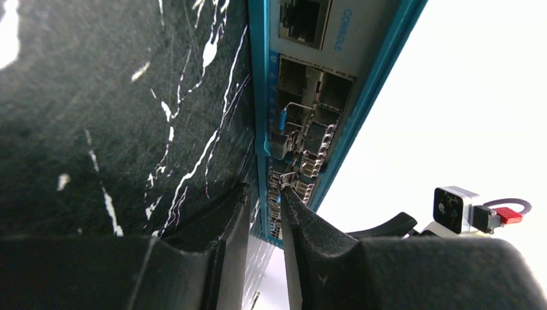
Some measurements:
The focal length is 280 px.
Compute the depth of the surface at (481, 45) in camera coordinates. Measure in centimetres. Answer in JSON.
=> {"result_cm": 56.2}
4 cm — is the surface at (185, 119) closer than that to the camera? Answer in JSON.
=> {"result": false}
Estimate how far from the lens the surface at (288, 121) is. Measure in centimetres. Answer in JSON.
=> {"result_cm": 11.7}
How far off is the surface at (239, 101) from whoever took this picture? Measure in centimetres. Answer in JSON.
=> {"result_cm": 10.1}
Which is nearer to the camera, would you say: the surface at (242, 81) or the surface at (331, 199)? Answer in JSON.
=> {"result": "surface at (242, 81)"}
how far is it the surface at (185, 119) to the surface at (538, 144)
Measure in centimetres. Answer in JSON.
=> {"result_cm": 90.0}
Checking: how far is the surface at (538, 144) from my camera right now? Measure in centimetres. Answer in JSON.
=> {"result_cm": 66.7}
